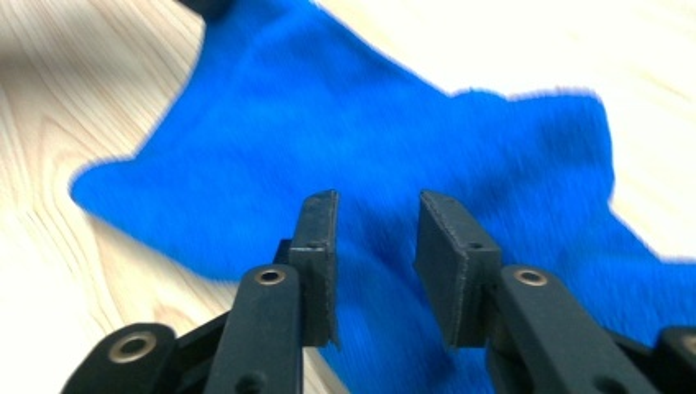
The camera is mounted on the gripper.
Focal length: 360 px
Checking the cloth @ column 329, row 105 against the spot at pixel column 447, row 312, the one with less depth is the spot at pixel column 447, row 312.
The image puts the spot at pixel column 132, row 271 at a depth of one hundred forty-four millimetres.
Relative to the camera, the spot at pixel column 141, row 43 sits at a depth of two hundred twenty-one millimetres.
The range from the camera to the spot at pixel column 591, row 274 is one hundred eighteen millimetres.
As the crow flies, the spot at pixel column 447, row 312 to the cloth @ column 329, row 105 is one hundred twenty-two millimetres.
The spot at pixel column 521, row 251 lies at roughly one hundred twenty-eight millimetres from the camera.
